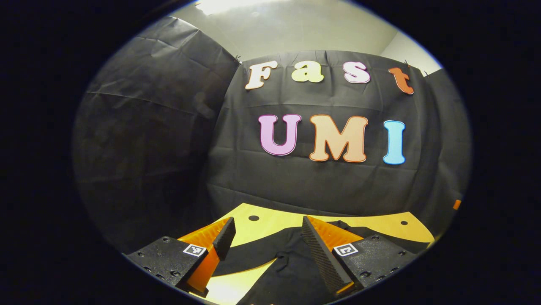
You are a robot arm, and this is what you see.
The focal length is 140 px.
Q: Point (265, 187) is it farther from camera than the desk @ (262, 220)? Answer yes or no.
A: yes
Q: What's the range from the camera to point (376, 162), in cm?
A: The camera is 55.1 cm from point (376, 162).
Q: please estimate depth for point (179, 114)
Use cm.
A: Close to 61.6 cm.
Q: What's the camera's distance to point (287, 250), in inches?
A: 13.0 in, roughly.
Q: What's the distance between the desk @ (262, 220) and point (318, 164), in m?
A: My estimate is 0.444 m.
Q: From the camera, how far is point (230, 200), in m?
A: Its depth is about 0.944 m.
